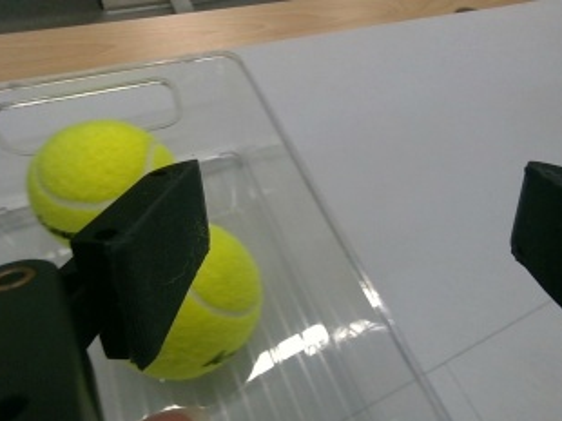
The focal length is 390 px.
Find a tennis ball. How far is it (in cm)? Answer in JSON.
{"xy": [102, 153], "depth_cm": 16.9}
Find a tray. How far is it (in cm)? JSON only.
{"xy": [323, 376], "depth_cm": 18.6}
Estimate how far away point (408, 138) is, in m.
0.302
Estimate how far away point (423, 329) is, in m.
0.209
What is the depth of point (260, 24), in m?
0.406
